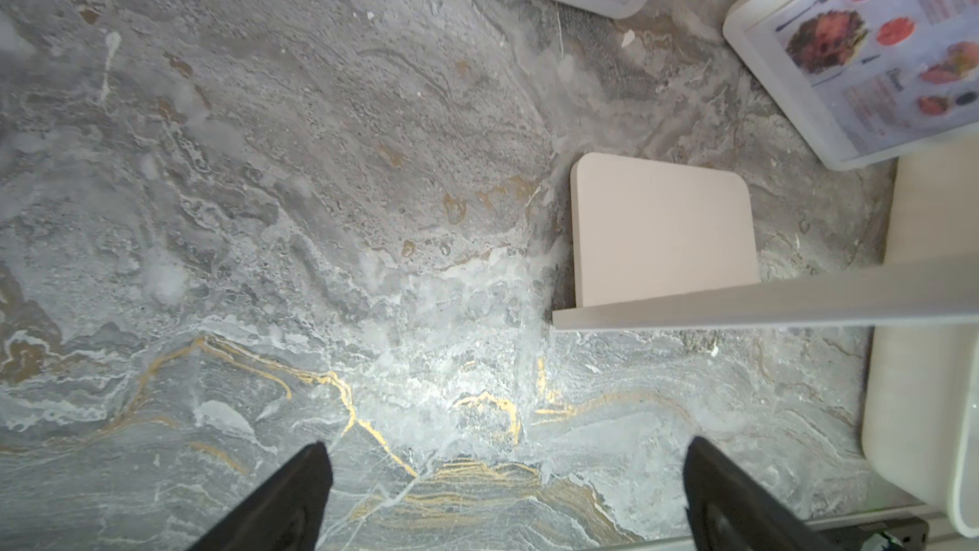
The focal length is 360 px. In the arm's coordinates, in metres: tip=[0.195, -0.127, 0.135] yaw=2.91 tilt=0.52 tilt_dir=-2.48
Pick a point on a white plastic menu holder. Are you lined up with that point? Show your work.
White plastic menu holder: pixel (882, 36)
Spot straight below the gripper: (433, 329)
Offset right in the picture ≈ 0.261 m
Offset up in the picture ≈ 0.161 m
Picture right, in the arm's axes = (cos(yaw), sin(yaw)) = (cos(2.91), sin(2.91)) = (-0.973, 0.230)
Picture up, in the arm's axes = (-sin(yaw), cos(yaw)) = (-0.230, -0.973)
Move = offset right · picture right + offset up · picture up = 0.261 · (-0.973, 0.230) + 0.161 · (-0.230, -0.973) = (-0.291, -0.097) m
Goal = tip + move = (0.195, -0.127) + (-0.291, -0.097) = (-0.096, -0.224) m
Length of the move = √((-0.291)² + (-0.097)²) = 0.307 m
Lined up (within 0.02 m)? 0.307 ≥ 0.02, so no
